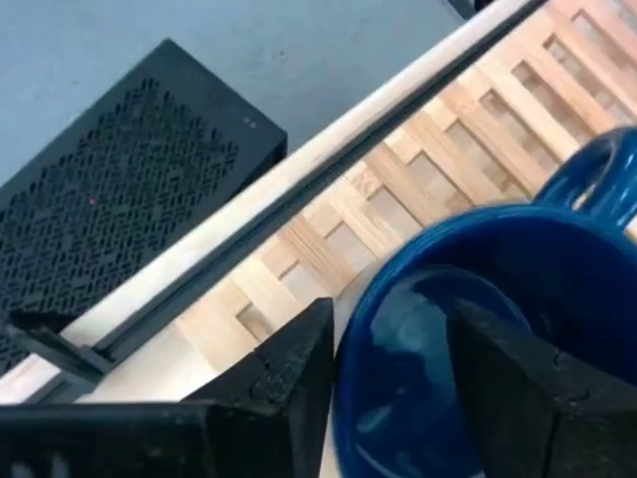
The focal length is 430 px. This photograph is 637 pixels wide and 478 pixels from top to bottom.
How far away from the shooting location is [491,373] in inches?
3.02

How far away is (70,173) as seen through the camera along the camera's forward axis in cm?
57.3

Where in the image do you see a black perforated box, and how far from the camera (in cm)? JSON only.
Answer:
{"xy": [70, 239], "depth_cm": 55.3}

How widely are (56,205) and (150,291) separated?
0.994 ft

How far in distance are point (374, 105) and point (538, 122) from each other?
0.201m

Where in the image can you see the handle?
(608, 167)

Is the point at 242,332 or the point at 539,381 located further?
the point at 242,332

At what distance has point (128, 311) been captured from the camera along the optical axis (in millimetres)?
343

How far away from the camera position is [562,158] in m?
0.219

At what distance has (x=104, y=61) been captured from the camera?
1099 millimetres

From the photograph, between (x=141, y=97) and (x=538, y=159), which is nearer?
(x=538, y=159)

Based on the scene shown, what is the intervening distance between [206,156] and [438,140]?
0.449m

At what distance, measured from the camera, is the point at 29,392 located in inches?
12.81

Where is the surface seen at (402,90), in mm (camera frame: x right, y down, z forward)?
(83, -144, 415)

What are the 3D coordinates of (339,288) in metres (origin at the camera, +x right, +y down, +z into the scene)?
(0.010, 0.023, 0.195)

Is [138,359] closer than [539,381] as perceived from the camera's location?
No

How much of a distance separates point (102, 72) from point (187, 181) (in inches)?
27.42

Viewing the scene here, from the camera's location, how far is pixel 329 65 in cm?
113.8

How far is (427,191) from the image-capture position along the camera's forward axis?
206mm
